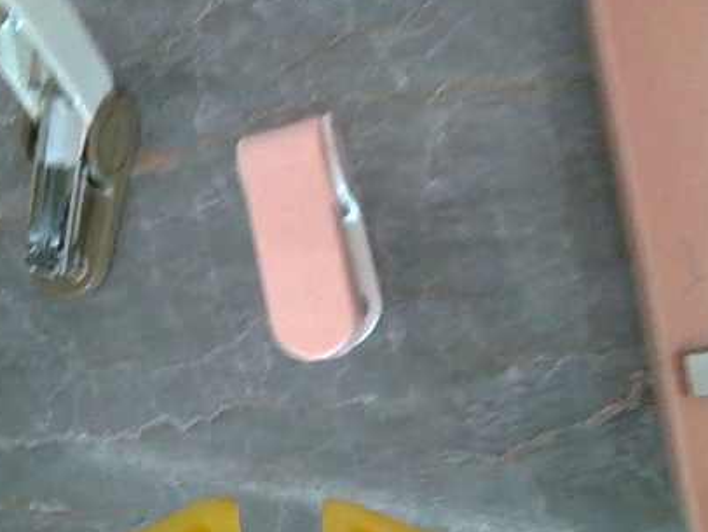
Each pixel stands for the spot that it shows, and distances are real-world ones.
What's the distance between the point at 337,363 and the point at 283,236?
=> 5.5 cm
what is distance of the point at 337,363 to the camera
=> 21.0 cm
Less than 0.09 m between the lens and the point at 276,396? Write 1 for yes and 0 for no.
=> 0
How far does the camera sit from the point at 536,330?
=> 20.1 cm
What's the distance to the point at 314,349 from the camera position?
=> 16.7 cm
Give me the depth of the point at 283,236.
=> 17.2 cm
